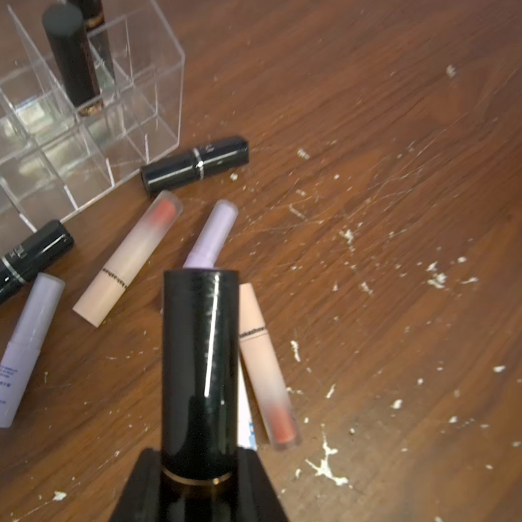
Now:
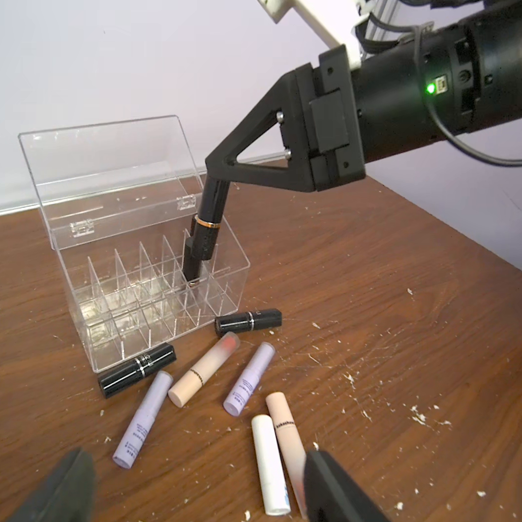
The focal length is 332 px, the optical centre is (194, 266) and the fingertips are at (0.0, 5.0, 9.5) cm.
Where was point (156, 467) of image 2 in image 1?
[70, 417]
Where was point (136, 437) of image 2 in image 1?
[5, 387]
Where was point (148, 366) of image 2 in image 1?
[27, 268]
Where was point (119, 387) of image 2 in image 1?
out of view
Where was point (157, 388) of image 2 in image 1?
[36, 306]
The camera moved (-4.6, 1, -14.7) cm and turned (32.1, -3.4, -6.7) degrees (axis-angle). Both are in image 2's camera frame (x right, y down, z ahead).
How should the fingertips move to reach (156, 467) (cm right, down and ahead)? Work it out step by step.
Match in image 1: (70, 417)
Lens distortion: small
With the camera's turn undone = (70, 417) rotated by (-32.1, 3.4, 6.7) degrees = (-16, 723)
Parallax in y = 723 - 467 = 256 px
Pixels from centre = 723 - 266 = 457 px
Depth = (focal length * move down - pixels from centre * move ahead) / parallax = (332 * 1 - 457 * (-14.7)) / 256 = (332 - (-6717.9)) / 256 = 7049.9 / 256 = 27.5 cm
Right of the camera: about -3.2 cm
Down from the camera: about 15.5 cm
From the fingertips = (right, down, depth) - fingertips = (-3.2, 15.5, 27.5) - (0.0, 5.0, 9.5) = (-3.2, 10.5, 18.0) cm
Between the fingers? no
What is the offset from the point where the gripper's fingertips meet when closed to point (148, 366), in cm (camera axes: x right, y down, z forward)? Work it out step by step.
Match in image 1: (27, 268)
Lens distortion: small
With the camera's turn undone = (27, 268) rotated by (-32.1, 3.4, 6.7) degrees = (16, 450)
Parallax in x = 16 - 148 = -132 px
Pixels from centre = 16 - 194 = -178 px
Depth = (focal length * move right - pixels from centre * move ahead) / parallax = (332 * (-4.6) - (-178) * (-14.7)) / (-132) = (-1527.2 - 2616.6) / (-132) = -4143.8 / (-132) = 31.4 cm
Right of the camera: about -4.3 cm
Down from the camera: about 8.8 cm
From the fingertips = (right, down, depth) - fingertips = (-4.3, 8.8, 31.4) - (0.0, 5.0, 9.5) = (-4.3, 3.8, 21.9) cm
Between the fingers? no
